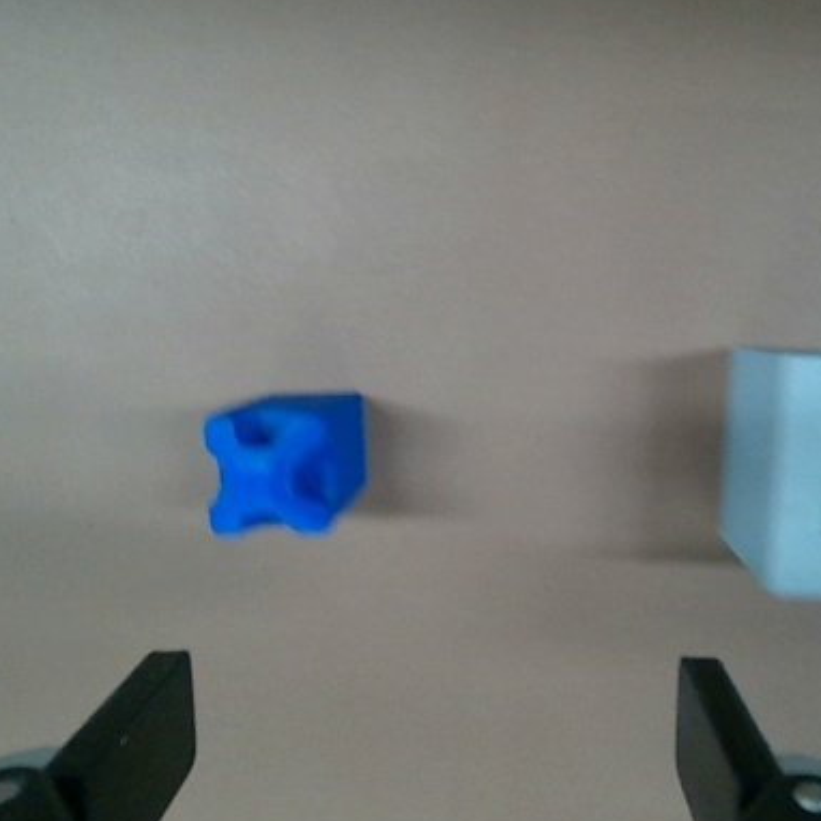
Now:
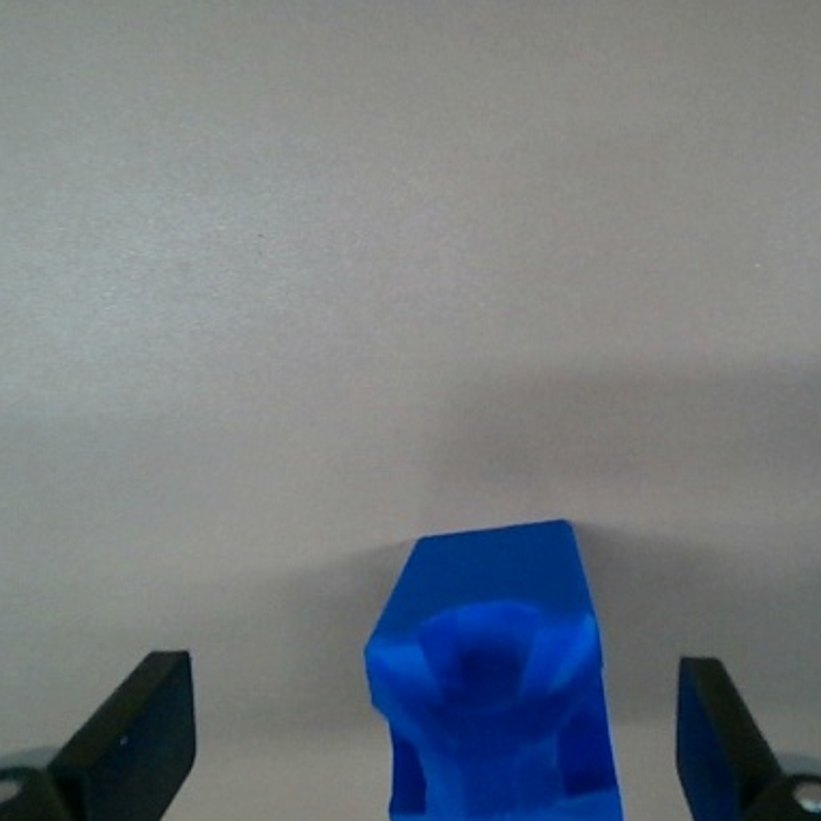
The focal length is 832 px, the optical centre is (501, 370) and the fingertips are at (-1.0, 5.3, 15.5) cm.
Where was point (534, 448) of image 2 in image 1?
[344, 346]
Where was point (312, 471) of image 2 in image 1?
[203, 347]
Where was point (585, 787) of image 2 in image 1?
[309, 502]
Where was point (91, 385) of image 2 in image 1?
[77, 279]
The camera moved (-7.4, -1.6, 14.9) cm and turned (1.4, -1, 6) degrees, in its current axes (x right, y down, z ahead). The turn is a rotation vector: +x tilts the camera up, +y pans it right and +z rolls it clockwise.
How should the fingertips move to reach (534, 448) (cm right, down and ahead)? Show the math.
Match in image 1: (344, 346)
Lens distortion: small
Without the rotation = (344, 346) rotated by (-1.4, 1, -6) degrees = (358, 382)
Disparity in x = 358 - 534 = -176 px
Pixels from centre = 358 - 501 = -143 px
Depth = (focal length * move right - pixels from centre * move ahead) / disparity = (832 * (-7.4) - (-143) * 14.9) / (-176) = (-6156.8 - (-2130.7)) / (-176) = -4026.1 / (-176) = 22.9 cm
Right of the camera = (x - centre x) * depth / focal length = (534 - 501) * 22.9 / 832 = 0.9 cm
Down from the camera = (y - centre y) * depth / focal length = (448 - 370) * 22.9 / 832 = 2.1 cm
From the fingertips = (right, down, depth) - fingertips = (0.9, 2.1, 22.9) - (-1.0, 5.3, 15.5) = (1.9, -3.2, 7.4) cm
Between the fingers? no
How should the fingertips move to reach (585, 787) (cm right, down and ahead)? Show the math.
Match in image 1: (309, 502)
Lens distortion: small
Without the rotation = (309, 502) rotated by (-1.4, 1, -6) degrees = (339, 541)
Disparity in x = 339 - 585 = -246 px
Pixels from centre = 339 - 501 = -162 px
Depth = (focal length * move right - pixels from centre * move ahead) / disparity = (832 * (-7.4) - (-162) * 14.9) / (-246) = (-6156.8 - (-2413.8)) / (-246) = -3743 / (-246) = 15.2 cm
Right of the camera = (x - centre x) * depth / focal length = (585 - 501) * 15.2 / 832 = 1.5 cm
Down from the camera = (y - centre y) * depth / focal length = (787 - 370) * 15.2 / 832 = 7.6 cm
From the fingertips = (right, down, depth) - fingertips = (1.5, 7.6, 15.2) - (-1.0, 5.3, 15.5) = (2.5, 2.3, -0.3) cm
Between the fingers? no
